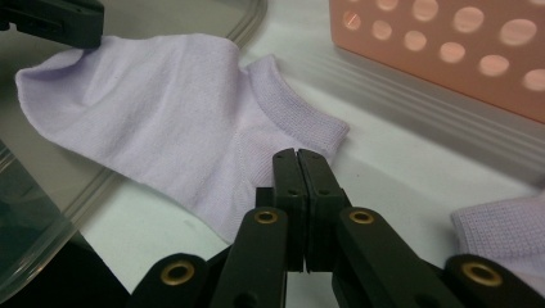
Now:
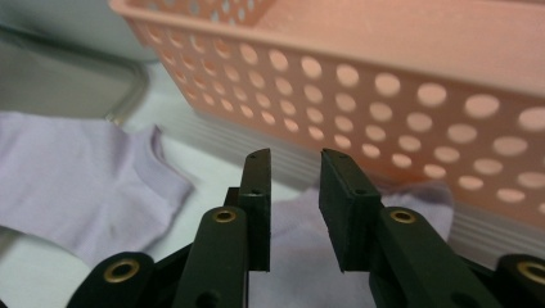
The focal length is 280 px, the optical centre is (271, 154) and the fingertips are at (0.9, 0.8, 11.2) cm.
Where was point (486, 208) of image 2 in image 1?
out of view
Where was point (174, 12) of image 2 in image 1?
out of view
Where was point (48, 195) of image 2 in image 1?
[159, 136]
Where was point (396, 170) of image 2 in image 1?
out of view
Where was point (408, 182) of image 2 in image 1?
out of view
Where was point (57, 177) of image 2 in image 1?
[167, 114]
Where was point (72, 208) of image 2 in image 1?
[190, 156]
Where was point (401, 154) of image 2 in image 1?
out of view
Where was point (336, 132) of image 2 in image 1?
out of view
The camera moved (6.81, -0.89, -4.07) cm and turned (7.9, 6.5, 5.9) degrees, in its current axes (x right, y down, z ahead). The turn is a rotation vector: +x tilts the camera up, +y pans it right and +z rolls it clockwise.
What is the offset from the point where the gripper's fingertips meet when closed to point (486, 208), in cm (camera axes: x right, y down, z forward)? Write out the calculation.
Same point in image 1: out of view, so can't triangulate
Depth ~ 13.3 cm
Right of the camera ~ 10.4 cm
Down from the camera ~ 2.6 cm
Offset = (right, down, depth) - fingertips = (10.4, 2.6, 13.3) - (0.9, 0.8, 11.2) = (9.5, 1.8, 2.1) cm
If I closed now, would that point be between the fingertips? no
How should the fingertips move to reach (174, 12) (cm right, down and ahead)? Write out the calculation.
Same point in image 1: out of view, so can't triangulate
Depth ~ 17.3 cm
Right of the camera = (x - centre x) * depth / focal length = (174 - 271) * 17.3 / 280 = -6.0 cm
Down from the camera = (y - centre y) * depth / focal length = (12 - 154) * 17.3 / 280 = -8.8 cm
Offset = (right, down, depth) - fingertips = (-6.0, -8.8, 17.3) - (0.9, 0.8, 11.2) = (-6.9, -9.6, 6.1) cm
If I closed now, would that point be between the fingertips? no
